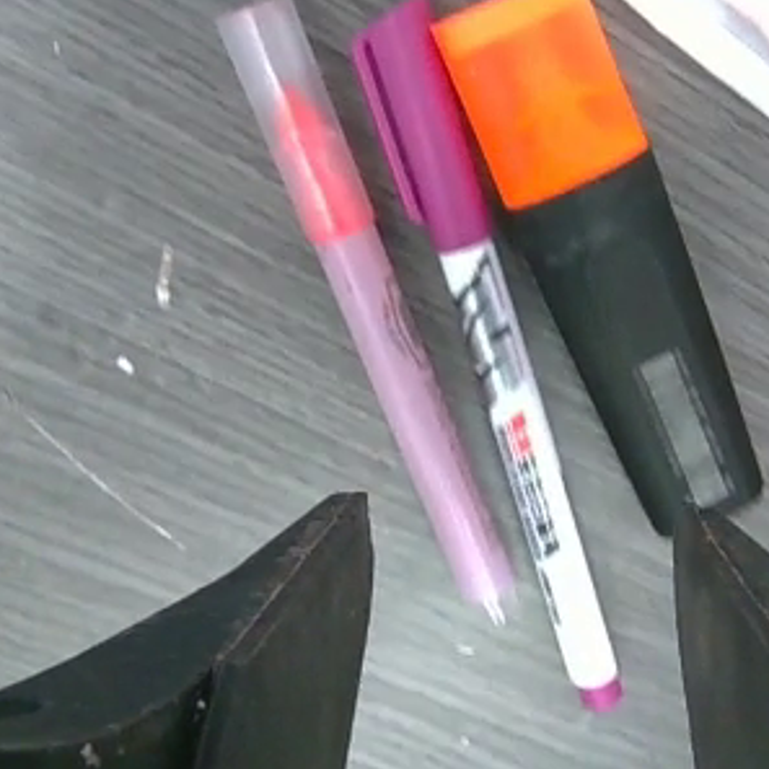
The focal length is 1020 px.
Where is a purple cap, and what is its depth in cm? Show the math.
Pixel: (405, 84)
Opposite edges: (386, 15), (454, 249)
Span in the image = √((454 − 386)² + (249 − 15)²) = 244 px
Real span ≈ 3.9 cm
Distance = focal length × real span ÷ span in the image = 1020 × 3.9 ÷ 244 = 16.3 cm
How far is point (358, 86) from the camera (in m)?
0.174
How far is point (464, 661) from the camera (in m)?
0.210
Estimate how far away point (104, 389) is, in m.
0.182
